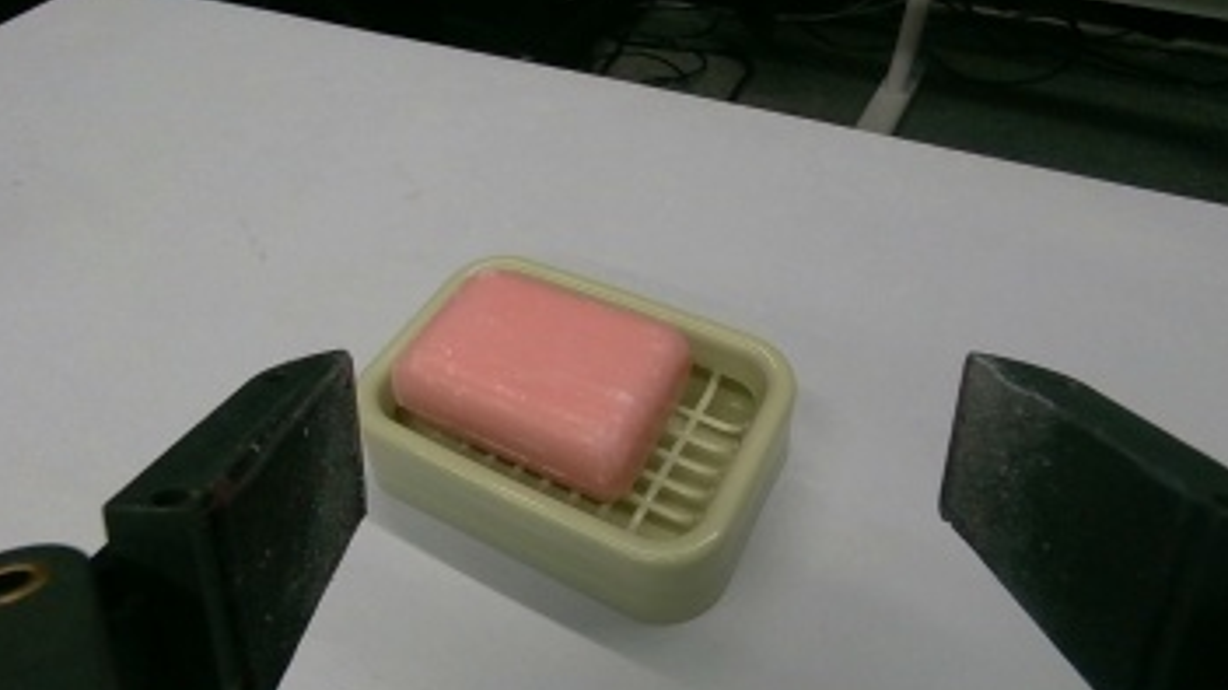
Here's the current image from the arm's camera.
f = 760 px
Set the gripper width for the smooth pink soap bar located at 537,373: how wide is it? Report lengths in centimeters. -> 5.3
Estimate how far from the lens the soap dish located at 645,551 is. Report lengths in centimeters. -> 19.1
How long is the smooth pink soap bar located at 537,373, as best you can tell? Report lengths in centimeters. -> 7.5
If I'm looking through this camera, how far away is the smooth pink soap bar located at 537,373? Report lengths in centimeters. -> 21.5
